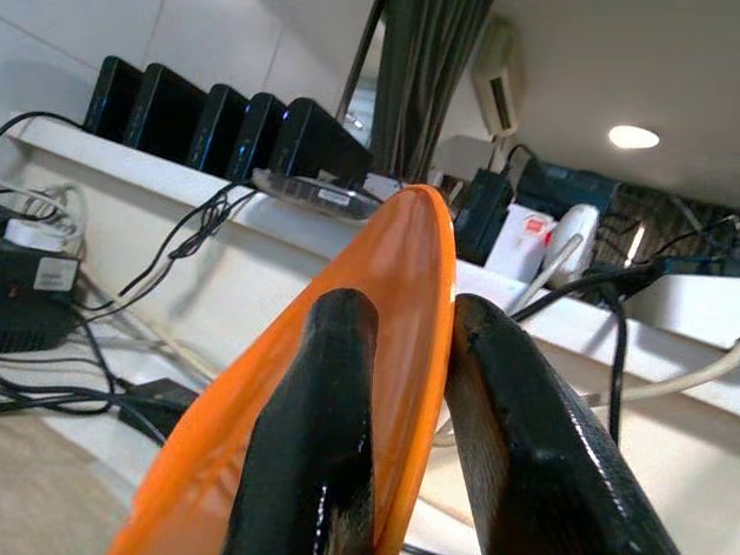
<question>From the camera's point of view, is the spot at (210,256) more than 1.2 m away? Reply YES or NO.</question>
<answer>NO</answer>
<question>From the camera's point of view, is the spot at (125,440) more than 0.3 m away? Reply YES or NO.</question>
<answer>YES</answer>
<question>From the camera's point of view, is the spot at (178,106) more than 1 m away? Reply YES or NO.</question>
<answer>NO</answer>
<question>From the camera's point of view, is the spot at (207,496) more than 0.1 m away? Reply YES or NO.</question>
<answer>YES</answer>
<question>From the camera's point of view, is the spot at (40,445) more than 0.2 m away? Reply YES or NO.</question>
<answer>YES</answer>
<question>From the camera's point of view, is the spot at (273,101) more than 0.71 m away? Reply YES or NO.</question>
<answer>NO</answer>
